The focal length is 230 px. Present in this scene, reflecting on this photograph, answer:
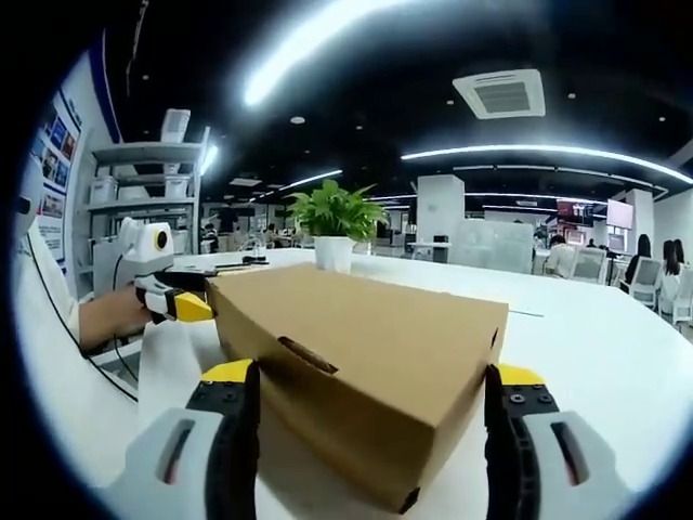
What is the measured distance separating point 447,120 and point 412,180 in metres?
2.655

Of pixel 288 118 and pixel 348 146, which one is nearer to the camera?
pixel 288 118

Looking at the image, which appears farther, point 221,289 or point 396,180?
point 396,180

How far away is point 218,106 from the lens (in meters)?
2.027

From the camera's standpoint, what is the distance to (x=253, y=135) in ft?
10.137

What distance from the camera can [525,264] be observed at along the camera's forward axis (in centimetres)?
88.9

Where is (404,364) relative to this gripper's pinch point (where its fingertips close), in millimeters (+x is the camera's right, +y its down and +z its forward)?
(6, -12, -38)

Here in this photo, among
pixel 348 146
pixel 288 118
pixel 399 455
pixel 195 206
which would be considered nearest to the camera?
pixel 399 455

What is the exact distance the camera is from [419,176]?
521.4 cm

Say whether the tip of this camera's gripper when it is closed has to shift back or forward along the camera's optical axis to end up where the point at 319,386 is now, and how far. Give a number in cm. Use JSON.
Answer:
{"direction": "back", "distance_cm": 4.0}

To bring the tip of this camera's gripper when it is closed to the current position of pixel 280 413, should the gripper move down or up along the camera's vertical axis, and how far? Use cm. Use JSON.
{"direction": "down", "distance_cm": 4.3}

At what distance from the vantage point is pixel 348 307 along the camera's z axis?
15.3 centimetres

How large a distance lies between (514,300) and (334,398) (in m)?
0.547

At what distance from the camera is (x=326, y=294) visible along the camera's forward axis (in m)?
0.181

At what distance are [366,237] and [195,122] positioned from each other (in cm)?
352.6

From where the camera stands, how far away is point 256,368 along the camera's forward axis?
104 millimetres

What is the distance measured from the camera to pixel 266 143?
3.473 meters

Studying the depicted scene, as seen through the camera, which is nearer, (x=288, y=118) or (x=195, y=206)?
(x=195, y=206)

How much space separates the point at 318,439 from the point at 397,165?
5120mm

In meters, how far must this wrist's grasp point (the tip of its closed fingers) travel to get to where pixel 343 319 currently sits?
0.033

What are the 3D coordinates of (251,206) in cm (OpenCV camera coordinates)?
(-300.6, -155.2, 547.9)

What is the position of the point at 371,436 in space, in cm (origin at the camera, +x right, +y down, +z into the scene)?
(0.3, 6.8, 7.2)

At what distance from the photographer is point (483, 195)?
5138 millimetres

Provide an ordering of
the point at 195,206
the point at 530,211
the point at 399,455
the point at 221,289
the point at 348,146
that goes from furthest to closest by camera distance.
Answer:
the point at 530,211, the point at 348,146, the point at 195,206, the point at 221,289, the point at 399,455

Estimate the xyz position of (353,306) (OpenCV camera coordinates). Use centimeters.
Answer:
(-0.7, 2.9, 15.7)

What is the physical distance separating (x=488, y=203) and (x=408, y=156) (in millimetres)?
2660

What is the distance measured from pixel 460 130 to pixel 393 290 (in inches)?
141.13
